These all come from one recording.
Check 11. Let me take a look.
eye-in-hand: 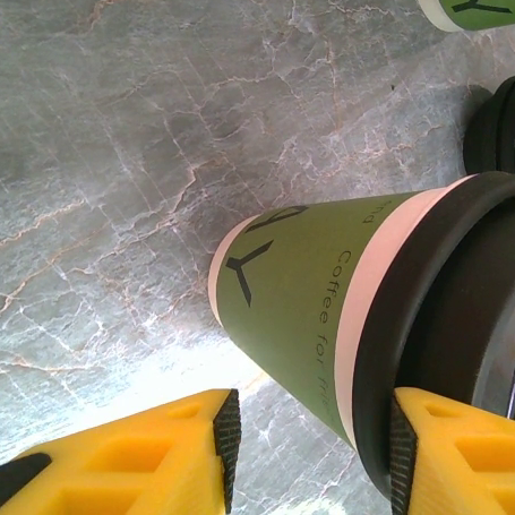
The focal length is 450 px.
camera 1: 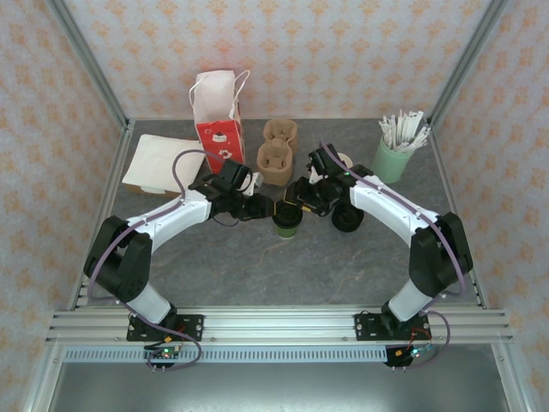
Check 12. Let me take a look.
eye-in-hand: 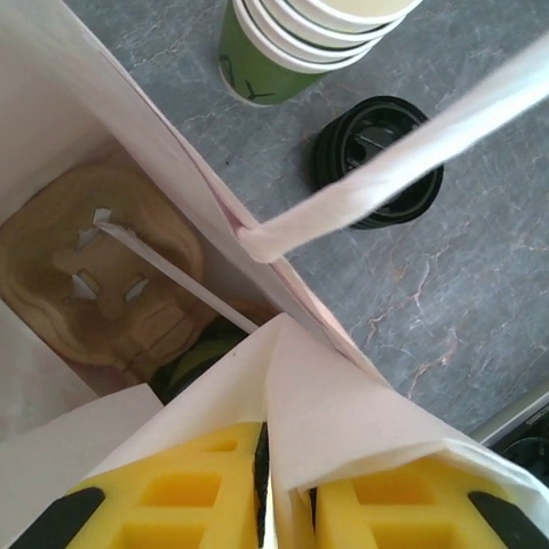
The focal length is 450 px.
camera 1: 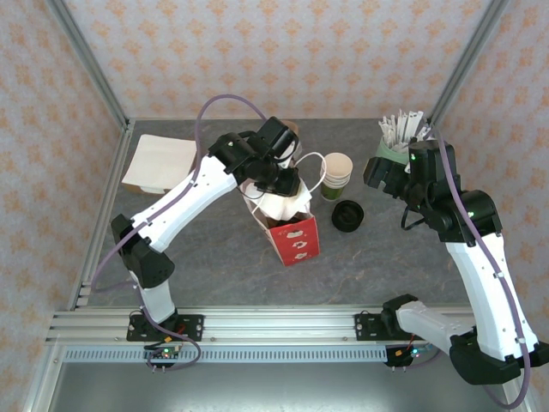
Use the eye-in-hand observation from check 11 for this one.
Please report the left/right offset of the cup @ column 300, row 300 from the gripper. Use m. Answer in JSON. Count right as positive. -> {"right_m": -0.003}
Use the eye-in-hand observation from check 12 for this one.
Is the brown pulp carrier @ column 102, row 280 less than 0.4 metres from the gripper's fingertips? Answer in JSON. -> {"estimate": true}
